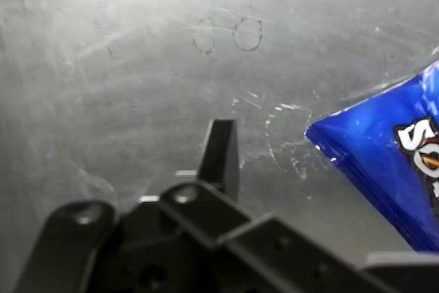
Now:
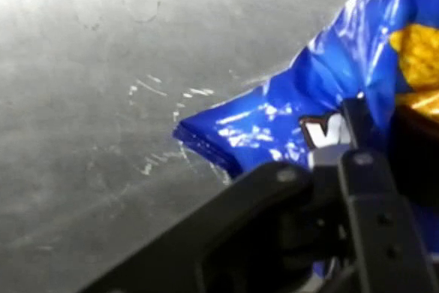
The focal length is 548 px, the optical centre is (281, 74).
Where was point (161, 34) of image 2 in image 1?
[261, 61]
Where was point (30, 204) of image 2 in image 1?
[144, 186]
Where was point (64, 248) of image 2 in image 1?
hidden
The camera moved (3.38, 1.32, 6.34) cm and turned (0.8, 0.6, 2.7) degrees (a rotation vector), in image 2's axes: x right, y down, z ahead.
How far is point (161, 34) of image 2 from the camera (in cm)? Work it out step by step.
Match in image 1: (261, 61)
Lens distortion: small
With the camera's turn undone = (261, 61) rotated by (-0.8, -0.6, -2.7) degrees = (255, 70)
Shift in x = 255 − 161 = 94 px
Pixels from centre = 255 − 281 = -26 px
Depth = (focal length × move right − pixels from centre × move ahead) / shift = (548 × 3.38 − (-26) × 6.34) / 94 = (1852.24 − (-164.84)) / 94 = 2017.08 / 94 = 21.5 cm
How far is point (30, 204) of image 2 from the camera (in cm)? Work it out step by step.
Match in image 1: (144, 186)
Lens distortion: small
With the camera's turn undone = (144, 186) rotated by (-0.8, -0.6, -2.7) degrees = (143, 201)
Shift in x = 143 − 30 = 113 px
Pixels from centre = 143 − 281 = -138 px
Depth = (focal length × move right − pixels from centre × move ahead) / shift = (548 × 3.38 − (-138) × 6.34) / 113 = (1852.24 − (-874.92)) / 113 = 2727.16 / 113 = 24.1 cm
